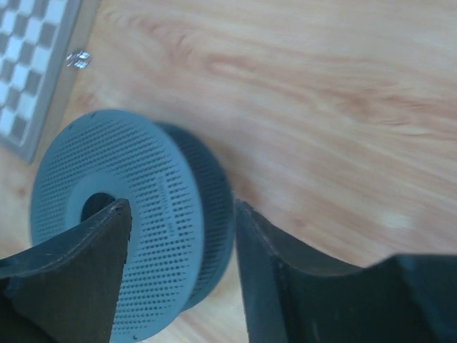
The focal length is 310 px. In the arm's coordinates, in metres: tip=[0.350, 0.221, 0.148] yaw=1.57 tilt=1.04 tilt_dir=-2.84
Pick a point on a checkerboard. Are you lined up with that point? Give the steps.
Checkerboard: pixel (9, 38)
Going straight down, the gripper lands at: (257, 202)
Error right in the image: about -0.326 m
Error up in the image: about 0.221 m
Image right, in the arm's axes = (cos(yaw), sin(yaw)) = (cos(1.57), sin(1.57)) = (0.001, 1.000)
Image up, in the arm's axes = (-sin(yaw), cos(yaw)) = (-1.000, 0.001)
Move = error right * image right + error up * image up = -0.326 * (0.001, 1.000) + 0.221 * (-1.000, 0.001) = (-0.221, -0.326) m
Goal = tip + move = (0.350, 0.221) + (-0.221, -0.326) = (0.129, -0.105) m
Length of the move = sqrt((-0.221)^2 + (-0.326)^2) = 0.394 m
Lined up (within 0.02 m)? 0.394 >= 0.02, so no
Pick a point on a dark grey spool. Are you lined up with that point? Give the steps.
Dark grey spool: pixel (118, 156)
Going straight down, the gripper lands at: (257, 202)
Error right in the image: about -0.098 m
Error up in the image: about 0.039 m
Image right, in the arm's axes = (cos(yaw), sin(yaw)) = (cos(1.57), sin(1.57)) = (0.001, 1.000)
Image up, in the arm's axes = (-sin(yaw), cos(yaw)) = (-1.000, 0.001)
Move = error right * image right + error up * image up = -0.098 * (0.001, 1.000) + 0.039 * (-1.000, 0.001) = (-0.039, -0.098) m
Goal = tip + move = (0.350, 0.221) + (-0.039, -0.098) = (0.311, 0.123) m
Length of the move = sqrt((-0.039)^2 + (-0.098)^2) = 0.105 m
Lined up (within 0.02 m)? 0.105 >= 0.02, so no
